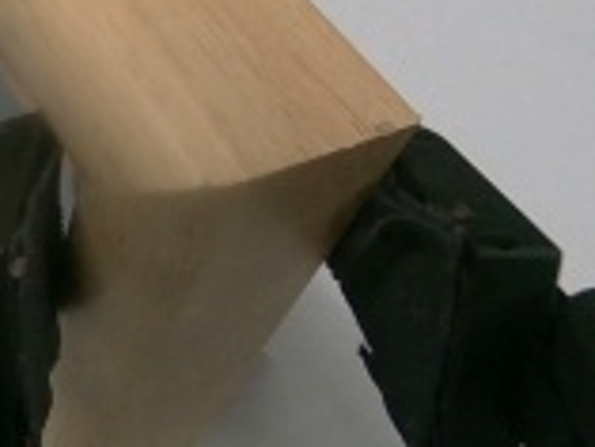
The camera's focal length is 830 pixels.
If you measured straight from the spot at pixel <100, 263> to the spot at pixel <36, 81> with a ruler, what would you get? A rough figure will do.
about 2 cm
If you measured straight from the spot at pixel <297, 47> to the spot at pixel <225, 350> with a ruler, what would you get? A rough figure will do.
about 4 cm
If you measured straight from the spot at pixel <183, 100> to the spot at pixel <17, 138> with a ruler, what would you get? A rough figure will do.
about 2 cm
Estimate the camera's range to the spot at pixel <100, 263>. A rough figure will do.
about 8 cm
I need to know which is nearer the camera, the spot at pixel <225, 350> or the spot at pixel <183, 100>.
the spot at pixel <183, 100>
